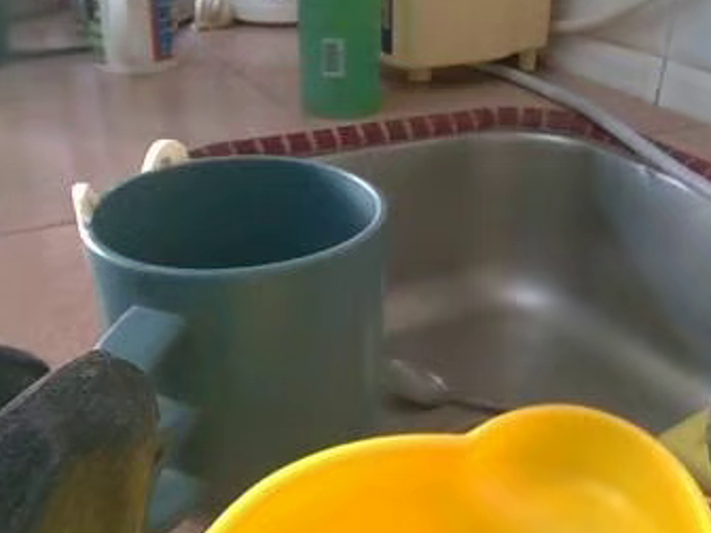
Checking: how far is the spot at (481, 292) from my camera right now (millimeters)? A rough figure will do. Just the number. 691
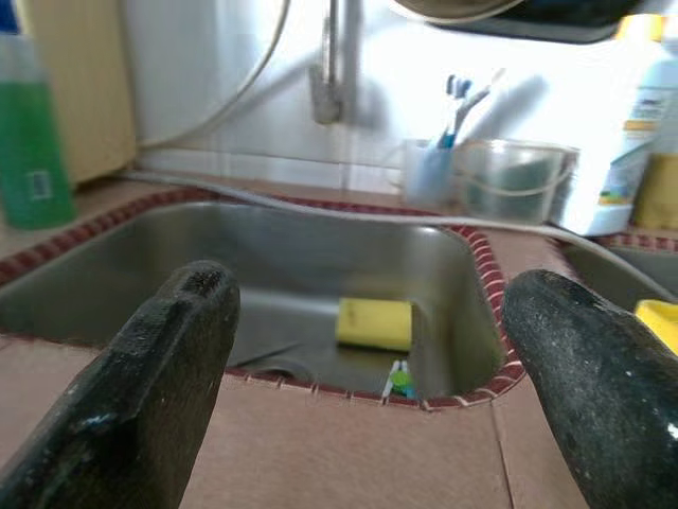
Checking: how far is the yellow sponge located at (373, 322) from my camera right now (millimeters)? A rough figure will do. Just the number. 535
